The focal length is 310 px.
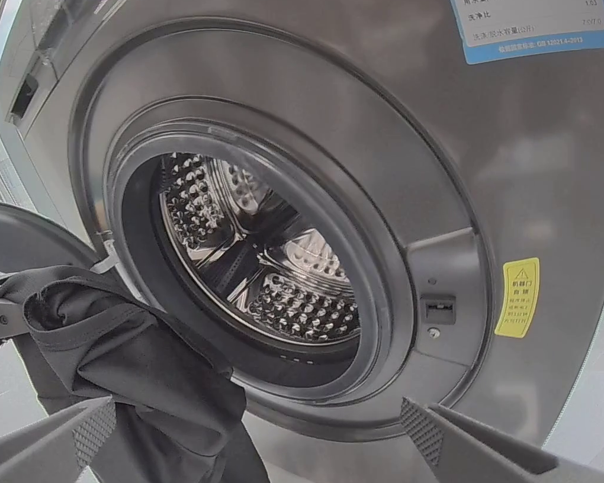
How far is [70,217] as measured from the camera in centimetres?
36.0

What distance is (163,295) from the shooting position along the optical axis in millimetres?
383

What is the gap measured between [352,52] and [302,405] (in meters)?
0.356

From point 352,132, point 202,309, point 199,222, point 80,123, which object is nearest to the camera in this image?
point 352,132

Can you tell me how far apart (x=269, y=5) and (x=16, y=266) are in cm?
40.0

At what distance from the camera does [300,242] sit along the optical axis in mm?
612

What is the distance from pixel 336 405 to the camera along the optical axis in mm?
306

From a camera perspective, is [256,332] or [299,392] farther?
[256,332]

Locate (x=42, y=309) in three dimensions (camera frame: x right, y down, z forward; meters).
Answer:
(-0.157, 0.042, 0.144)

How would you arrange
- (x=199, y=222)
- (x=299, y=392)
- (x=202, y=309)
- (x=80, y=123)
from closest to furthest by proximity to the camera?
(x=80, y=123)
(x=299, y=392)
(x=202, y=309)
(x=199, y=222)

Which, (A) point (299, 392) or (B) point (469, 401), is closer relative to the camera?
(B) point (469, 401)

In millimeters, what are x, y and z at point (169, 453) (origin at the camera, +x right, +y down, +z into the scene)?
(-96, 165, 191)

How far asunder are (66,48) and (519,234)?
1.147 feet

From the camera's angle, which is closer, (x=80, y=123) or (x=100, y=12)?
(x=100, y=12)

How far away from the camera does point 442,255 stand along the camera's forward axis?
17.1 cm

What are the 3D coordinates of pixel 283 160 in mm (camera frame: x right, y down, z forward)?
(-11, -49, 182)

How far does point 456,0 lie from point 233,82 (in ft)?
0.410

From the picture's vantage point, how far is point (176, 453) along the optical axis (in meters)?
0.193

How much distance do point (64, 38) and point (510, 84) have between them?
311 millimetres

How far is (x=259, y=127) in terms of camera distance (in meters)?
0.182

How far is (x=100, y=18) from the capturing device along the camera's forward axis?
6.36 inches

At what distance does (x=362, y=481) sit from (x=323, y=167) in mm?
455

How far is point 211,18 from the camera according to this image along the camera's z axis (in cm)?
14.2
